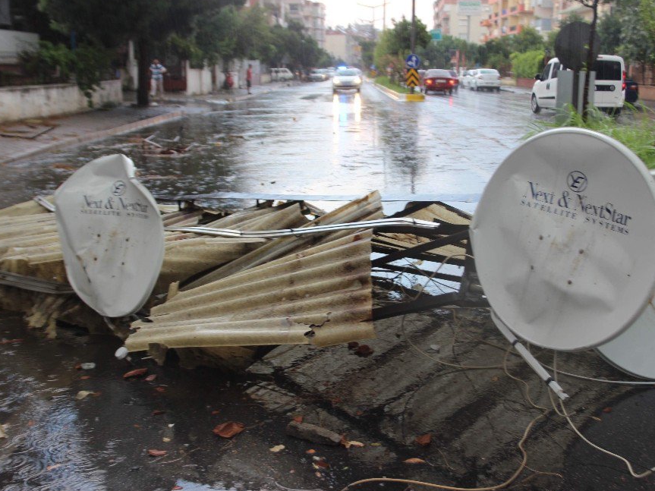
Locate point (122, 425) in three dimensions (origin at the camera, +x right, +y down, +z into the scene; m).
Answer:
(-1.08, 0.95, 3.61)

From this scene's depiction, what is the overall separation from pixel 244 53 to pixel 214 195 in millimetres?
52234

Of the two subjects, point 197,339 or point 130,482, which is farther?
point 197,339

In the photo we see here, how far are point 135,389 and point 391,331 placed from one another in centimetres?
181

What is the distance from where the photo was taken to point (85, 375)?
13.9ft

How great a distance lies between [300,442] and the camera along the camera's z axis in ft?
11.1

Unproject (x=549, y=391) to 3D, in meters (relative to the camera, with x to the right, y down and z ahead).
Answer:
(1.26, 0.83, 3.84)

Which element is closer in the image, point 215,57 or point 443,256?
point 443,256

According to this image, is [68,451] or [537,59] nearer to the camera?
[68,451]

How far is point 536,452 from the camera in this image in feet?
10.7

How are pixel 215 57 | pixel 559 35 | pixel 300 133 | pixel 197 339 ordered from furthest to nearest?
pixel 215 57 → pixel 300 133 → pixel 559 35 → pixel 197 339

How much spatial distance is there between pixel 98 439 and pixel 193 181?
328 inches

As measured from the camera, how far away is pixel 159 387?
13.3ft

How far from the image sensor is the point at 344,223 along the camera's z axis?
452 centimetres

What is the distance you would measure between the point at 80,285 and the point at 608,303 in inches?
132

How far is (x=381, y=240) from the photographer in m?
5.34

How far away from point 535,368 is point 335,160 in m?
10.9

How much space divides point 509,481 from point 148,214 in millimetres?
2601

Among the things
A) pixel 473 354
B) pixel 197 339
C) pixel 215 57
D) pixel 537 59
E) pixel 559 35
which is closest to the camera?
pixel 197 339

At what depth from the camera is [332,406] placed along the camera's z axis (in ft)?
12.3

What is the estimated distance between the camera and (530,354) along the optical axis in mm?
3148

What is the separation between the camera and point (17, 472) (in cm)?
319

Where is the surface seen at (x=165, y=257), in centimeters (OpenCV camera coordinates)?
(-109, 8, 459)
